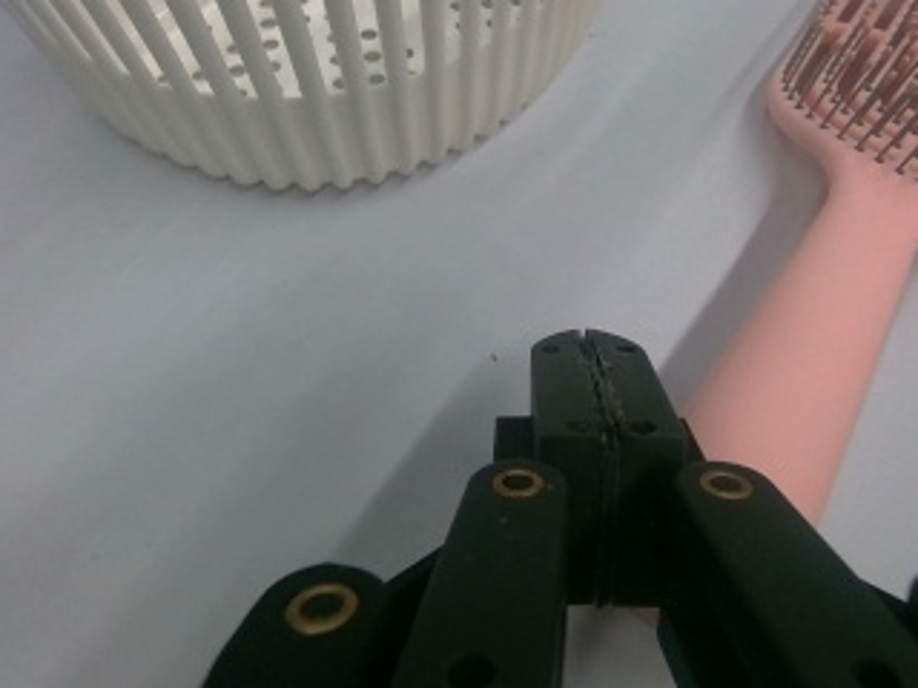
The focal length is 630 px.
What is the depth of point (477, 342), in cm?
13.2
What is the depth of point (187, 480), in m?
0.12
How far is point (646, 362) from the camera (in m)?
0.09
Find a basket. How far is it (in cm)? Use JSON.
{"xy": [311, 93], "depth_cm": 11.3}
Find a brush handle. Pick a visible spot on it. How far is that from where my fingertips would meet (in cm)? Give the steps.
Where the fingertips would meet: pixel (581, 385), depth ≈ 11.4 cm
Brush handle: pixel (775, 408), depth ≈ 9.7 cm
Ahead = object depth - fingertip depth = 9.7 - 11.4 = -1.7 cm
Right of the fingertips ≈ 2.9 cm
Down from the fingertips ≈ 0.3 cm
Distance = √(ahead² + right² + down²) = √((-1.7)² + 2.9² + 0.3²) = 3.4 cm
